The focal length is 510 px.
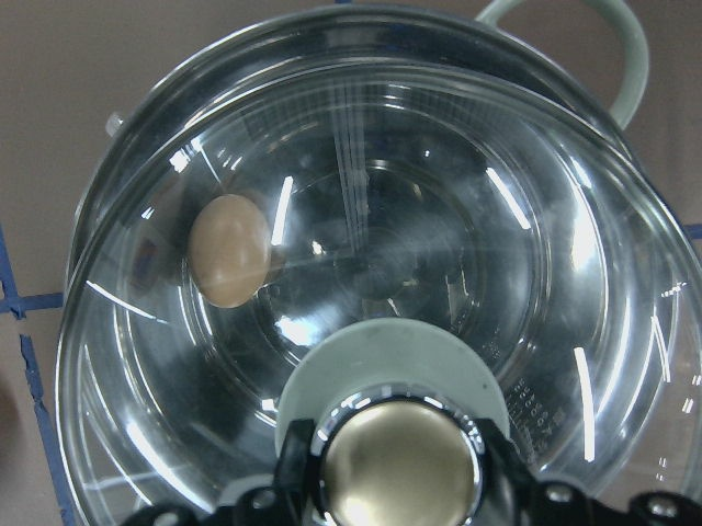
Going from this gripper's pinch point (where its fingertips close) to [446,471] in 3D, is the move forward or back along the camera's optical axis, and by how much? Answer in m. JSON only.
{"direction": "back", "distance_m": 0.030}

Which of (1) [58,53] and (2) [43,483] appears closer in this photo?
(1) [58,53]

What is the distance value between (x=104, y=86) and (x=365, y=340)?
26.0 cm

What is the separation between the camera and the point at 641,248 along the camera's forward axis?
0.197m

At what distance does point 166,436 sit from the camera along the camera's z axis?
0.736 ft

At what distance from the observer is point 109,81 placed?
314 mm

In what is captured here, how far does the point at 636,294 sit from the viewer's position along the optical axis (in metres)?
0.204

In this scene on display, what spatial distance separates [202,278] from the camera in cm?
25.5

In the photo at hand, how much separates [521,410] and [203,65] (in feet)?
0.701

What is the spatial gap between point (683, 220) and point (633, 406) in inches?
6.76

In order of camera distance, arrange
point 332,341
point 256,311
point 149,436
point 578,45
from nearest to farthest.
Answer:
1. point 332,341
2. point 149,436
3. point 256,311
4. point 578,45

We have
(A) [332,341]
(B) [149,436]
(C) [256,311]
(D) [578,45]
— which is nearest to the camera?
(A) [332,341]

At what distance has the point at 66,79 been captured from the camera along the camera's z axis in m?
0.314

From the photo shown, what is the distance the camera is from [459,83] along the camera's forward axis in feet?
0.607

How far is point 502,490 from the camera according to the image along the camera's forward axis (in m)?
0.122

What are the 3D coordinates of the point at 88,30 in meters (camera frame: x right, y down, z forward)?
(-0.161, -0.142, 0.308)

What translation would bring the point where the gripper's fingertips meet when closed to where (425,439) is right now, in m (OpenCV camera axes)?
(0.007, -0.012, -0.028)

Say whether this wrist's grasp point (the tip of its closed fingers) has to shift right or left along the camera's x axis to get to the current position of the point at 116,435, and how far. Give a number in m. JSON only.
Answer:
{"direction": "left", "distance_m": 0.108}

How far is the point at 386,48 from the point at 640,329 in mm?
149

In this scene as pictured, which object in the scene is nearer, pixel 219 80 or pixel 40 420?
pixel 219 80

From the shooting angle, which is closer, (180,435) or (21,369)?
(180,435)

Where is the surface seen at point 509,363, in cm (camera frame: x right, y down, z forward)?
(8.3, 5.3, 27.2)

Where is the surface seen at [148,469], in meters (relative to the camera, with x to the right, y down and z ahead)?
(-0.086, 0.087, 0.214)

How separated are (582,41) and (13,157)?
36.1 cm

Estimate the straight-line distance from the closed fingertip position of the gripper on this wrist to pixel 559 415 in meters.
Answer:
0.110

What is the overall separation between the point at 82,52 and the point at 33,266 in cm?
14.2

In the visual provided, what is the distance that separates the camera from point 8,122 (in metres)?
0.319
